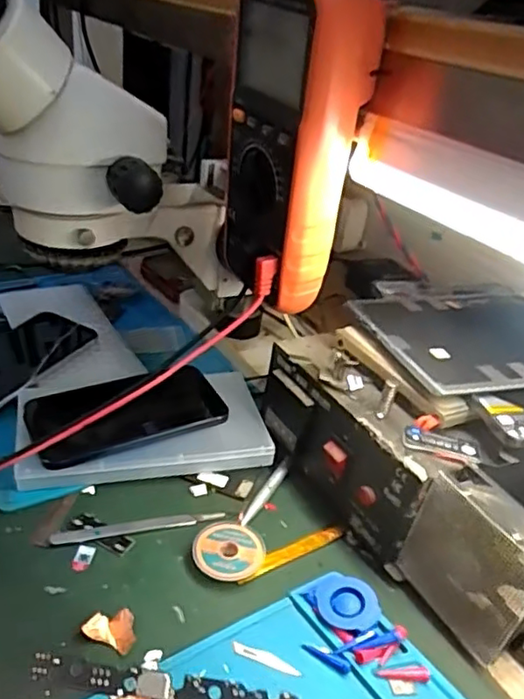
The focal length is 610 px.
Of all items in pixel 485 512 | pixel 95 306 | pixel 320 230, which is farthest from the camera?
pixel 95 306

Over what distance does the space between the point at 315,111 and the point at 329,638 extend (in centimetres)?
28.8

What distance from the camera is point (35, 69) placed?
0.381 m

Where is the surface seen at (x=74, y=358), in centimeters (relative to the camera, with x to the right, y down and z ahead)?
(-16.8, 0.9, 53.6)

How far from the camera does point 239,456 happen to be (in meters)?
0.449

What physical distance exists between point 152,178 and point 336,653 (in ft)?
1.059

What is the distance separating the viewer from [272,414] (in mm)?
478

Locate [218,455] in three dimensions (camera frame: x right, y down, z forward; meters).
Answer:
(-0.033, 0.079, 0.444)

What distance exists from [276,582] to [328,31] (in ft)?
0.995

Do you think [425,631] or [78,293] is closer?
[425,631]

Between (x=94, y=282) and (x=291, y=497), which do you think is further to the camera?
(x=94, y=282)

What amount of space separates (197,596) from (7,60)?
0.345m

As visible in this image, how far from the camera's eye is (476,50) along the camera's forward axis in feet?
1.001

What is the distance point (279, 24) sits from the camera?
488 millimetres

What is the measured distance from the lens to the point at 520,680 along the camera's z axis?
348 millimetres

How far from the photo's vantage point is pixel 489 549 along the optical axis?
1.074 ft

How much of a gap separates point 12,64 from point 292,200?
0.620ft

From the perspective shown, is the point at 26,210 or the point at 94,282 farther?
the point at 94,282

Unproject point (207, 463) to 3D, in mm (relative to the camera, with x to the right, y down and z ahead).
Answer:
(-41, 85, 443)

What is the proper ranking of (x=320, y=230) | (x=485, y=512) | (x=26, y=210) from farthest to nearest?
(x=26, y=210), (x=320, y=230), (x=485, y=512)

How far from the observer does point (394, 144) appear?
0.359m

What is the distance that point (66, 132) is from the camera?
16.02 inches

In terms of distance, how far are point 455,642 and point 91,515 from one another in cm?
24.2
